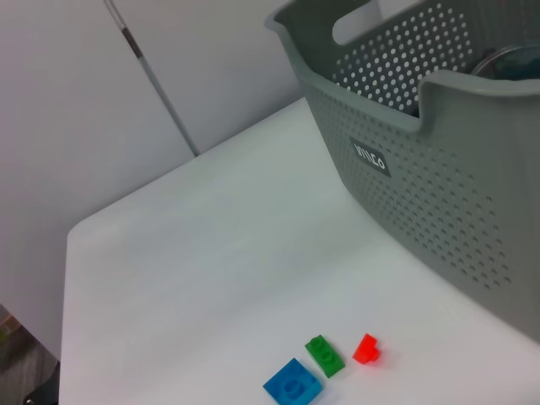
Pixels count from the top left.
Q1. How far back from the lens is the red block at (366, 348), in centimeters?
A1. Roughly 36.5 cm from the viewpoint.

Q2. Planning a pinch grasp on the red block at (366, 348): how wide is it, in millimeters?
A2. 15 mm or so.

